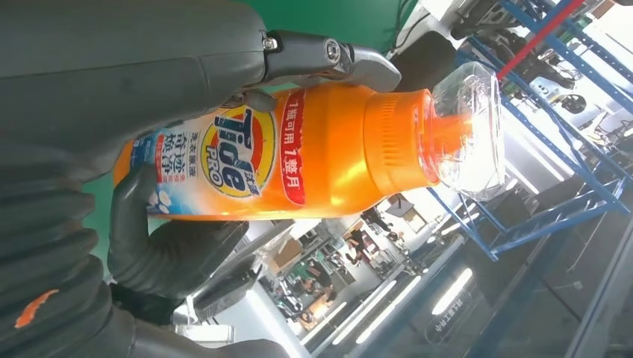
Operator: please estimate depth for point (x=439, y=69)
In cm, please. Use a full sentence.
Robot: Measured from the camera, point (x=439, y=69) is 87.6 cm away.
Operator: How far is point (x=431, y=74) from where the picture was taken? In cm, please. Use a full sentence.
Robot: The depth of point (x=431, y=74) is 87.2 cm.
